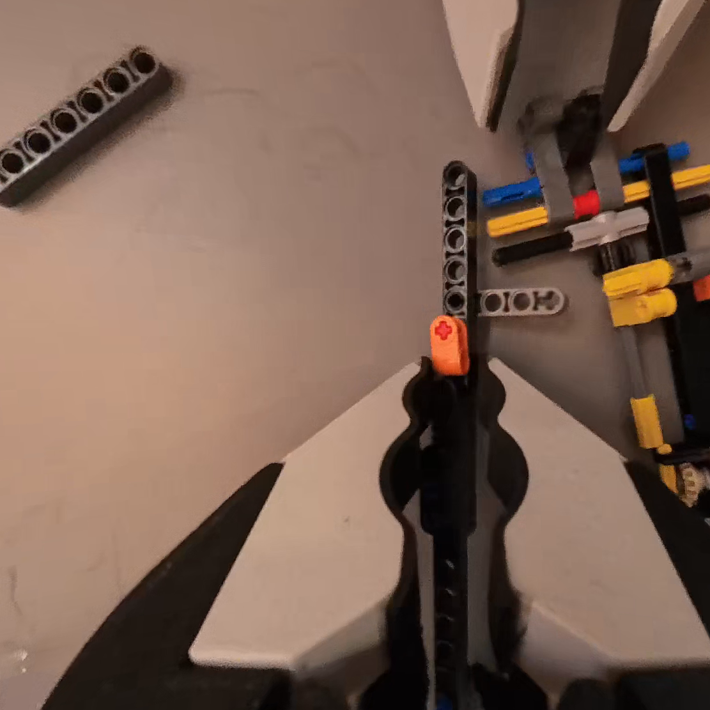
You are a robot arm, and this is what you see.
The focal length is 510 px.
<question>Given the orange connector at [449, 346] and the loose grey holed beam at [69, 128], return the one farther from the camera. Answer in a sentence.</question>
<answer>Between the orange connector at [449, 346] and the loose grey holed beam at [69, 128], the one lying at greater depth is the loose grey holed beam.</answer>
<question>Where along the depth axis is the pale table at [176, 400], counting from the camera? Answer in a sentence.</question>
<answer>From where the picture was taken, the pale table at [176, 400] is about 15.8 centimetres away.</answer>
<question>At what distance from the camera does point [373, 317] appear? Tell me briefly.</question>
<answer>From the lens, point [373, 317] is about 15.5 centimetres away.</answer>
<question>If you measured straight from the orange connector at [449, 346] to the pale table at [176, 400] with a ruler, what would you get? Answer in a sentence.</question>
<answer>The orange connector at [449, 346] and the pale table at [176, 400] sit about 7.9 centimetres from each other.</answer>
